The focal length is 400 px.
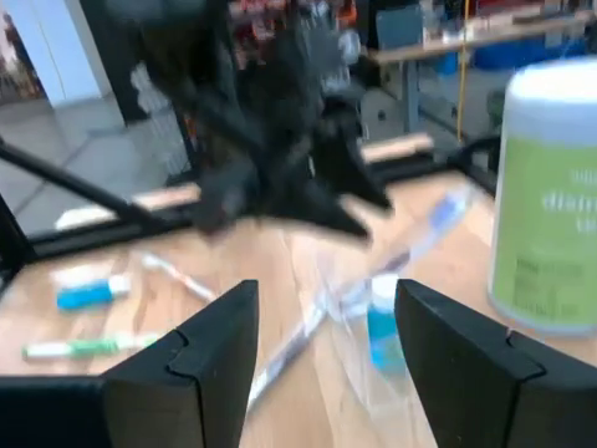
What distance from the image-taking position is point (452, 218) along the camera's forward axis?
1.802 feet

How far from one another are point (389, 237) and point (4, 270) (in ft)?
1.936

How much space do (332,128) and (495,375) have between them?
262 millimetres

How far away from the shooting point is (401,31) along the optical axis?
6.560 ft

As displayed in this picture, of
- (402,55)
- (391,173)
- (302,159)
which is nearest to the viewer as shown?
(302,159)

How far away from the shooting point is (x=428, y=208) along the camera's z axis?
58.1 cm

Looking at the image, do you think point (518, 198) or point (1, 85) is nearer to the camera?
point (518, 198)

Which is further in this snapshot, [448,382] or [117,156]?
[117,156]

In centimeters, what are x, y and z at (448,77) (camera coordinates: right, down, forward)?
(138.8, -135.4, 375.7)

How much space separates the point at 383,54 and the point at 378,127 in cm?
112.6

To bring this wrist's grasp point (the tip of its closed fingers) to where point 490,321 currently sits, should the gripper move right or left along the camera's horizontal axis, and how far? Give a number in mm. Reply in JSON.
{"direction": "right", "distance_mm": 30}

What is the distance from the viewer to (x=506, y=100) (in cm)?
31.1

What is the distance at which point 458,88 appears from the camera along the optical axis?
139.68 inches

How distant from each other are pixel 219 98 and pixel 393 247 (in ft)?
1.048

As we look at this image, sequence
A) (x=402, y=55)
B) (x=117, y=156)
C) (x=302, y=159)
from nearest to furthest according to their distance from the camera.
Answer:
1. (x=302, y=159)
2. (x=402, y=55)
3. (x=117, y=156)

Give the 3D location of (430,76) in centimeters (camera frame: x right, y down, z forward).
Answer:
(121.9, -135.7, 373.1)

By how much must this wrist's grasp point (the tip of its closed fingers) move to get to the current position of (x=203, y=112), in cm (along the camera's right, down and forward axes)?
(-7.3, -9.6, 16.6)

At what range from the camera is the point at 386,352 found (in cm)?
34.2

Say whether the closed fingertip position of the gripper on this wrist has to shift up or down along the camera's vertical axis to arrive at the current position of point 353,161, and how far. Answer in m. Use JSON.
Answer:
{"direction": "up", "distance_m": 0.066}

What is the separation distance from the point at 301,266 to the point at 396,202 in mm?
198

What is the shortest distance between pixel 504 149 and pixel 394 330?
0.168 metres

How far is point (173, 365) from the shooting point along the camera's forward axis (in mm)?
60

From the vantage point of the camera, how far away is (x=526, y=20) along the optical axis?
83.24 inches

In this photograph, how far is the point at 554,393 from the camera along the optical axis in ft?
0.172

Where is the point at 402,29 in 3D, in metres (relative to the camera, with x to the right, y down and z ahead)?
(0.512, -0.960, 1.994)

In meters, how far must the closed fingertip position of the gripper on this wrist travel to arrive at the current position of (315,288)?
0.368

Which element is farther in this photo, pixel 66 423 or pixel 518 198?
pixel 518 198
